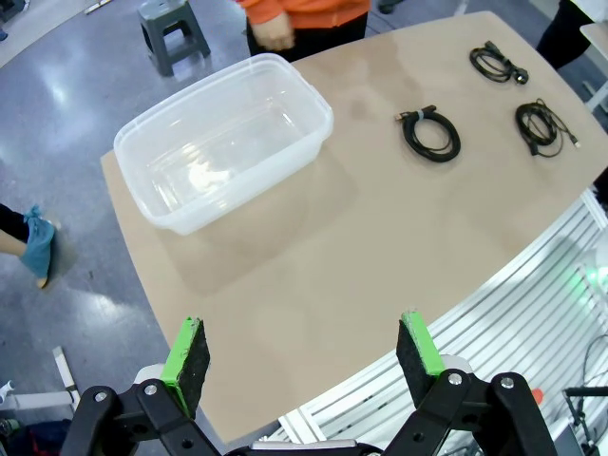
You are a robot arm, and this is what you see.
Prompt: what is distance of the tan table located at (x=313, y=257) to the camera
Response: 56.0cm.

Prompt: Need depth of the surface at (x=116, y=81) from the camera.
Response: 185.5cm.

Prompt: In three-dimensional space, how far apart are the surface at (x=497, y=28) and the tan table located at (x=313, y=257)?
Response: 90.5cm.

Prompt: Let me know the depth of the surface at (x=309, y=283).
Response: 54.5cm.

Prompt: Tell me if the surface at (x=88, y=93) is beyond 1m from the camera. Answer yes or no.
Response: Yes.

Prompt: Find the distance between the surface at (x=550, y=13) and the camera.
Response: 216.2cm.

